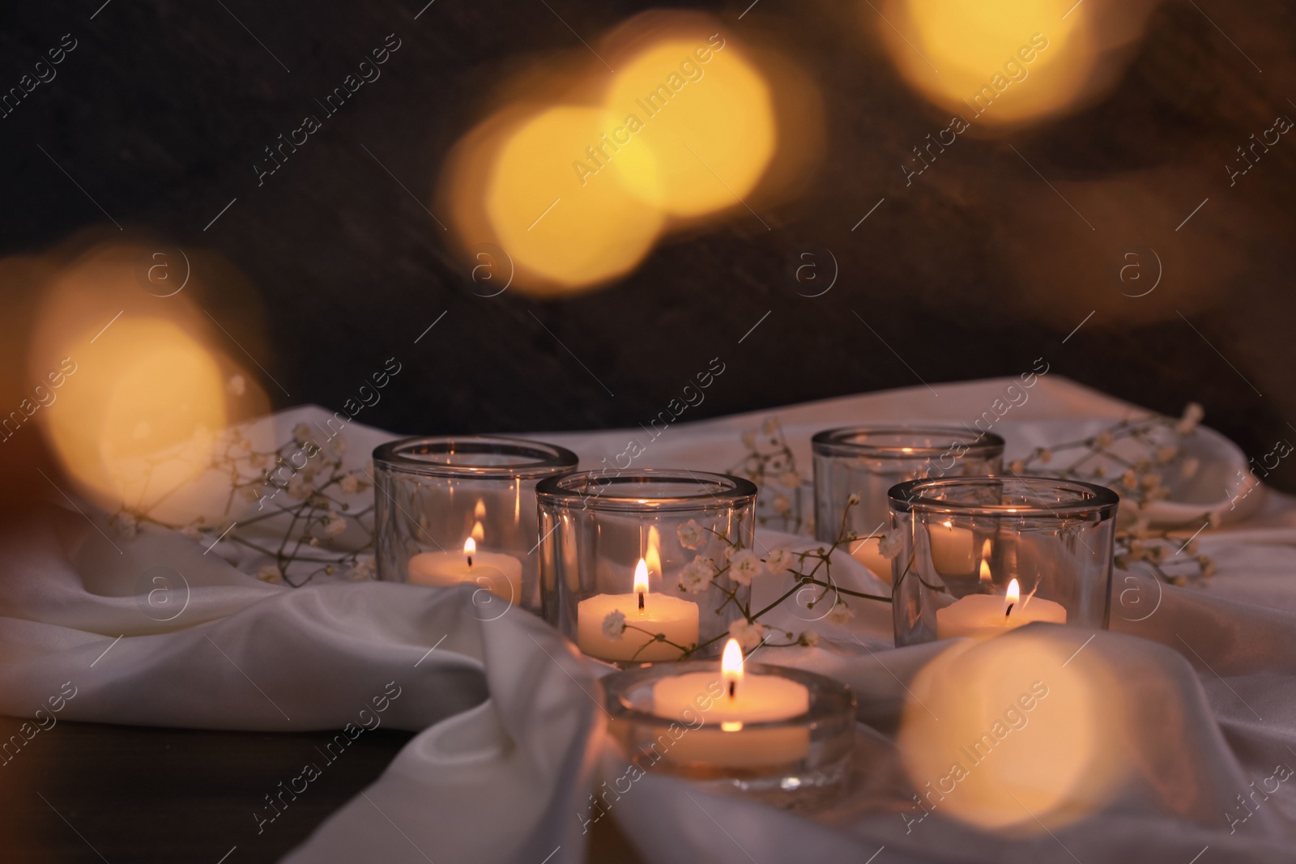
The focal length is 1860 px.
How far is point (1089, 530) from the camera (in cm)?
53.5
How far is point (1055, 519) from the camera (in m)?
0.532
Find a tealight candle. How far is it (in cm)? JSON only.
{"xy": [734, 715], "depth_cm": 45.8}
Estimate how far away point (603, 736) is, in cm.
45.7
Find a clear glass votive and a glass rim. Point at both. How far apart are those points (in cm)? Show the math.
Clear glass votive: at (735, 746), depth: about 45.1 cm
Glass rim: at (1045, 509), depth: about 53.1 cm
Difference in the image plane: about 10.7 cm
Depth difference = 53.1 - 45.1 = 8.0 cm
Straight-line distance = sqrt(difference in the image plane^2 + depth difference^2) = sqrt(10.7^2 + 8.0^2) = 13.4 cm
